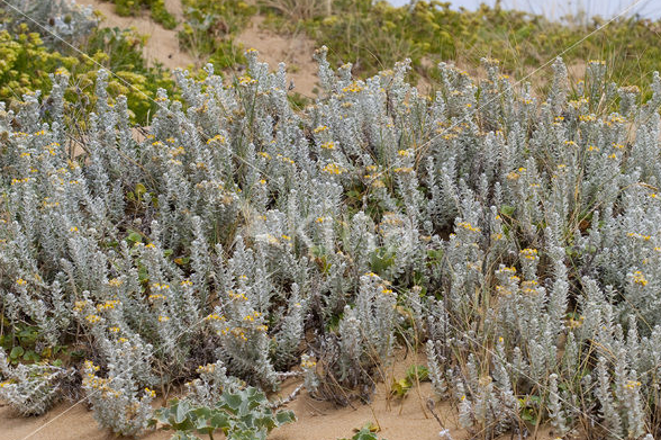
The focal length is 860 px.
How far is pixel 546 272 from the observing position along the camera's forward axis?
4509 mm

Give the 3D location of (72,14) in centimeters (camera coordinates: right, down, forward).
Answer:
(-252, -201, 834)

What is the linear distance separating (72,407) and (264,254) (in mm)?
1182

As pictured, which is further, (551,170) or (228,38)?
(228,38)

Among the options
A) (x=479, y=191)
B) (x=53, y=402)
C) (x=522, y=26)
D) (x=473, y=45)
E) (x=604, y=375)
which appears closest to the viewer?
(x=604, y=375)

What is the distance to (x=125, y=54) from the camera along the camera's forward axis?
26.7 feet

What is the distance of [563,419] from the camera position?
3.48 m

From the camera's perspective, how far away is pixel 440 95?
567 centimetres

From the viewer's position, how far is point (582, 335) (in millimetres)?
3831

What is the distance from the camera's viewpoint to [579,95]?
618 cm

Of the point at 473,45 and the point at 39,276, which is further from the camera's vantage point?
the point at 473,45

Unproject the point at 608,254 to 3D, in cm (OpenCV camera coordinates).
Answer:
(143, 18, 442)

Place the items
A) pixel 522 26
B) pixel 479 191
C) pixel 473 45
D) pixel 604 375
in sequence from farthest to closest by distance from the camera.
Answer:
pixel 522 26 → pixel 473 45 → pixel 479 191 → pixel 604 375

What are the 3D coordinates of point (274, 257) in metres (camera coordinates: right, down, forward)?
(-0.29, 0.19, 4.49)

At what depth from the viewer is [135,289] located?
4.28m

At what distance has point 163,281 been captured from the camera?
166 inches

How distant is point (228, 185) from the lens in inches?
202

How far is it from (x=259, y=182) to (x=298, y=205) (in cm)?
33

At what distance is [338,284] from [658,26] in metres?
7.61

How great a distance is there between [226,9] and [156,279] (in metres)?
6.25

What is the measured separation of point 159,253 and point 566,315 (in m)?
2.03

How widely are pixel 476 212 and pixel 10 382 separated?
2.55 meters

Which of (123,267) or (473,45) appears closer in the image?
(123,267)
